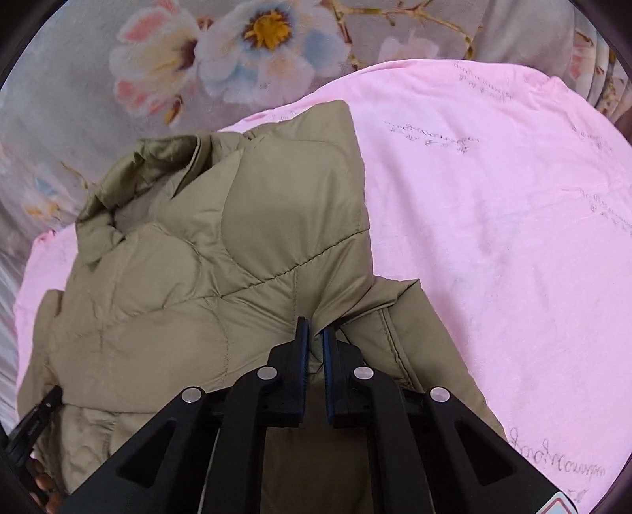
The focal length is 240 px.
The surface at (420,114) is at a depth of 0.22 m.
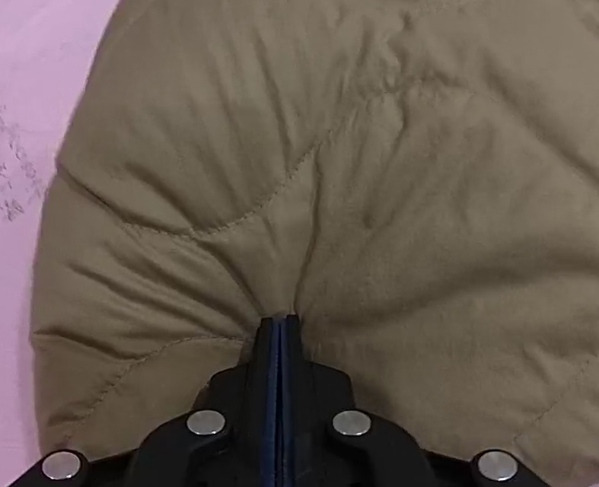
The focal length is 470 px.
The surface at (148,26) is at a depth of 0.13 m.
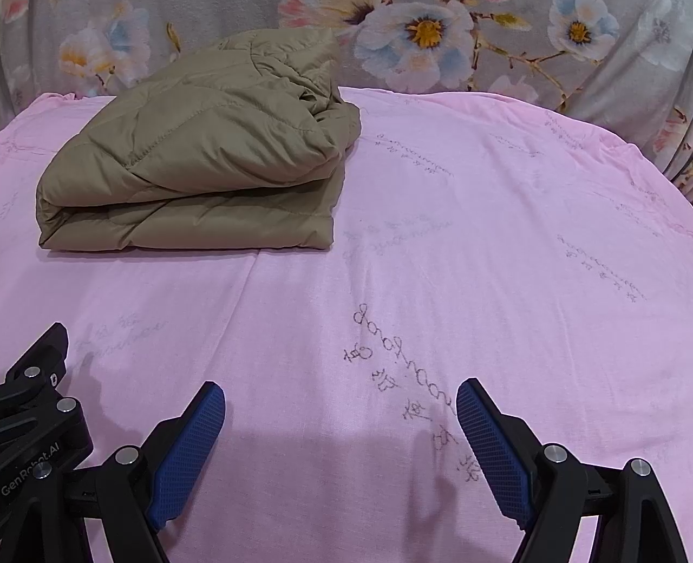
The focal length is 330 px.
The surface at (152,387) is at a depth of 0.13 m.
